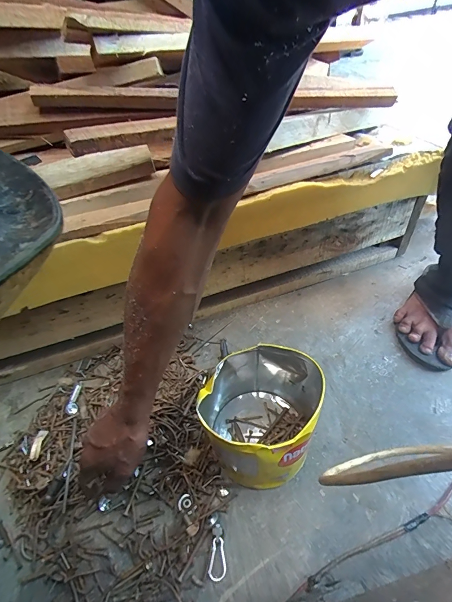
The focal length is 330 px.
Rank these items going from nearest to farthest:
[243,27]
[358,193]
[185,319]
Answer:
[243,27] → [185,319] → [358,193]

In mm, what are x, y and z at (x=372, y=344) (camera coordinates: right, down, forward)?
(275, 82, 623)

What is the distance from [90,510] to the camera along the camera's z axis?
46.6cm

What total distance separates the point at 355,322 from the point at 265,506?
0.37 m

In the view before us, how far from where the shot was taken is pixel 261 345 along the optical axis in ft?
1.49

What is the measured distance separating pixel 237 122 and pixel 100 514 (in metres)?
0.52

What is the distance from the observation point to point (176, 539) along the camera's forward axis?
43.8 centimetres

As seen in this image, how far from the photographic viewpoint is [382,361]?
0.60 metres

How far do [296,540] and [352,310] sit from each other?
0.42 m

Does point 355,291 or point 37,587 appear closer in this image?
point 37,587

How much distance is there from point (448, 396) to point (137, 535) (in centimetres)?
52.1

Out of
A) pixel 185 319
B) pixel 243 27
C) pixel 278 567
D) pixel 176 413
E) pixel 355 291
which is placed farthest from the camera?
pixel 355 291

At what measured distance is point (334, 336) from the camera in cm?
64.2

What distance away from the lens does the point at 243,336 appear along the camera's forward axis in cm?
65.3

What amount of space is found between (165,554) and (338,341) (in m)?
0.44

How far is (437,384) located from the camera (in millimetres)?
561

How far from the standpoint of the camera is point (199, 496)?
469 millimetres

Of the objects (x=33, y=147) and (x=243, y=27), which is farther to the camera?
(x=33, y=147)

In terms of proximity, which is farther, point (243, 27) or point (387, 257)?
point (387, 257)

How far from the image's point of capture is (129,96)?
0.55 meters

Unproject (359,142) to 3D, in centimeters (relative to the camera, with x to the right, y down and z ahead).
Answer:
(26.2, -31.1, 65.0)

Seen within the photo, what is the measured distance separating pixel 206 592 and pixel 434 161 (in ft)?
2.45

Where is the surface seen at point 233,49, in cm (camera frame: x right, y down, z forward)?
(0.4, -14.8, 19.4)
